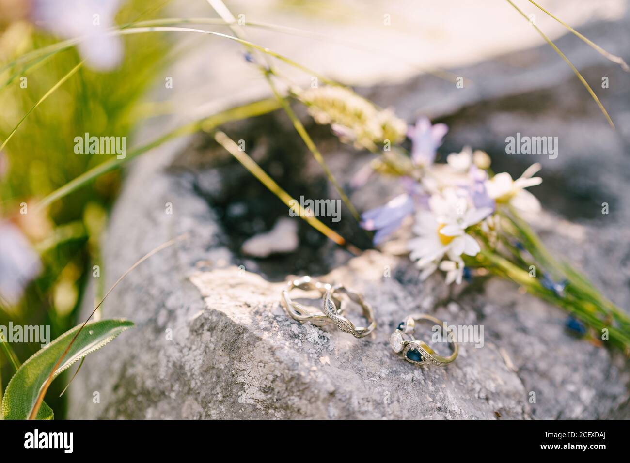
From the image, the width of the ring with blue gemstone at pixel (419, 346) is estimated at 0.022 metres.
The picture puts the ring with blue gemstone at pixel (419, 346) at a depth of 0.167 metres.
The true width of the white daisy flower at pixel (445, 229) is 0.027 metres.
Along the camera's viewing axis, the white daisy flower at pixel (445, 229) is 0.178 metres out.
